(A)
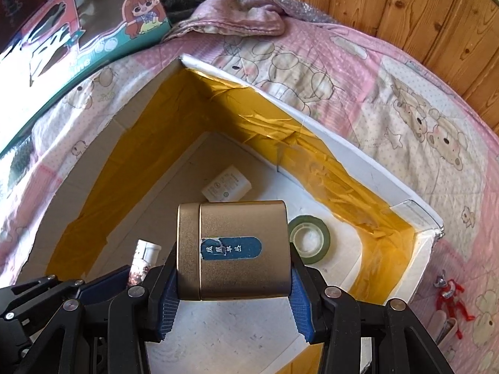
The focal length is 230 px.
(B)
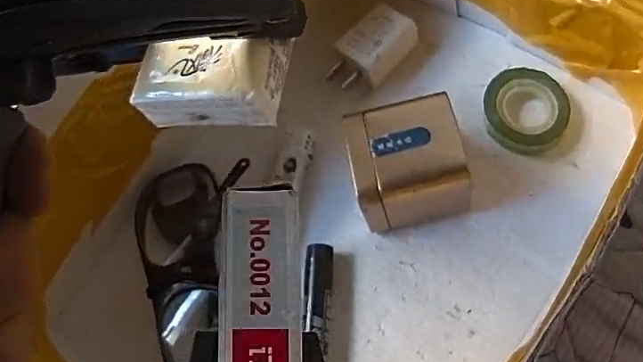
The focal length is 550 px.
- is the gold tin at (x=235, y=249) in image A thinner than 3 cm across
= Nope
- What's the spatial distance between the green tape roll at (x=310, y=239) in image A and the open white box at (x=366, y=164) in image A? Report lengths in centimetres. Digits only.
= 12.1
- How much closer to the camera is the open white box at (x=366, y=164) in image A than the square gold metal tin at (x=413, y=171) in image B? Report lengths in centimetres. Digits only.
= 11.9
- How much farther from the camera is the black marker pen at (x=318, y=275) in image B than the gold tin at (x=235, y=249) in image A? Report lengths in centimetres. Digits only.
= 17.4
